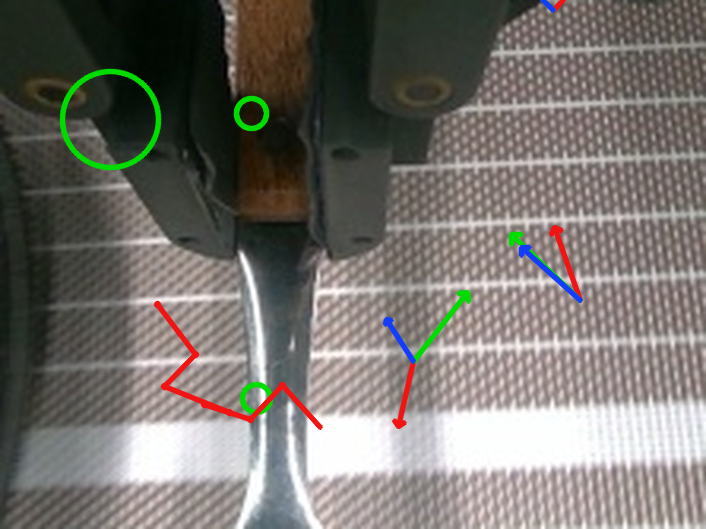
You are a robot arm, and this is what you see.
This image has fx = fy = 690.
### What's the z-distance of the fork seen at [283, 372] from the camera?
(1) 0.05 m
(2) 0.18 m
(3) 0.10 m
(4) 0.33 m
(3)

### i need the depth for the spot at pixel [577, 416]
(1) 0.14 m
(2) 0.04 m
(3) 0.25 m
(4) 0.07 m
(1)

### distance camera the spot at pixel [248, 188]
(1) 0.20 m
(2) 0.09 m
(2)

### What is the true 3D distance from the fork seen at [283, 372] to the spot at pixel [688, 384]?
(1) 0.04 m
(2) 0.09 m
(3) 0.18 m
(2)

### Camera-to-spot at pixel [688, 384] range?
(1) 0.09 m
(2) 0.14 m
(2)

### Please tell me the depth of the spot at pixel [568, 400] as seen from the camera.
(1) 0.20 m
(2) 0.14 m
(2)

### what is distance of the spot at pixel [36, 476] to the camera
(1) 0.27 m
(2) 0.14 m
(2)

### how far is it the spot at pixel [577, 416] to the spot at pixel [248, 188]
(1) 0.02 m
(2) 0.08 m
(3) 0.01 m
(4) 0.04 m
(2)

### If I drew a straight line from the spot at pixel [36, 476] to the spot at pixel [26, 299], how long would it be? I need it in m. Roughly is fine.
0.04 m

